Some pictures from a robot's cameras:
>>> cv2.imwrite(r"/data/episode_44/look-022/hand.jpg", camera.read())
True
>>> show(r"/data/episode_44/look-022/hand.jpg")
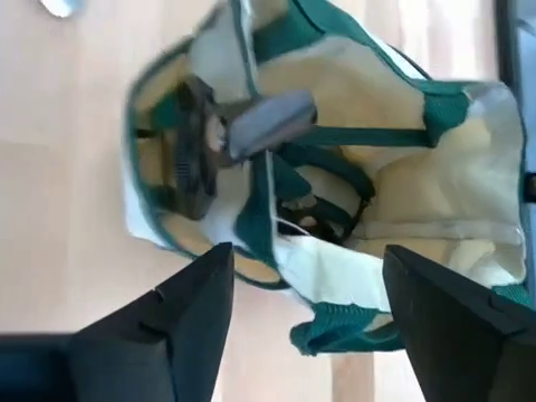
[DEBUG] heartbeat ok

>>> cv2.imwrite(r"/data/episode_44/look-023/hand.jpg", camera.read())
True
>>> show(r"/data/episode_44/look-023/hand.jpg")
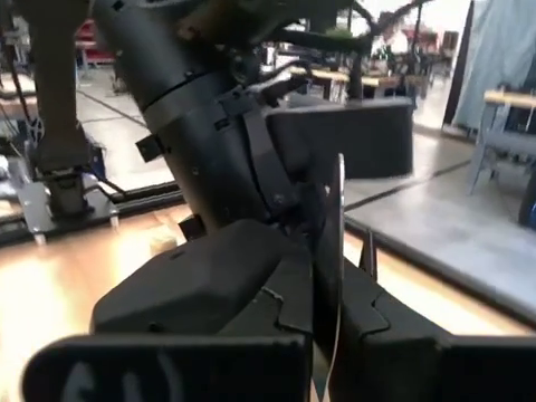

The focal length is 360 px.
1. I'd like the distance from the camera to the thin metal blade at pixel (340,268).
Around 0.077 meters
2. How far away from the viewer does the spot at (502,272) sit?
Around 2.019 meters
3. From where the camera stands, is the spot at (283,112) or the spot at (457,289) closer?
The spot at (283,112)
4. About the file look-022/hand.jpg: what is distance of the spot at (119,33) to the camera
Around 0.224 meters
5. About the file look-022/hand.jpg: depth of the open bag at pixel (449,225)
Around 0.211 meters
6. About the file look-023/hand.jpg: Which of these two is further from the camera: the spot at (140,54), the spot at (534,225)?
The spot at (534,225)
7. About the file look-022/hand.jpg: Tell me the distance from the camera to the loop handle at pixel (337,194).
Around 0.276 meters
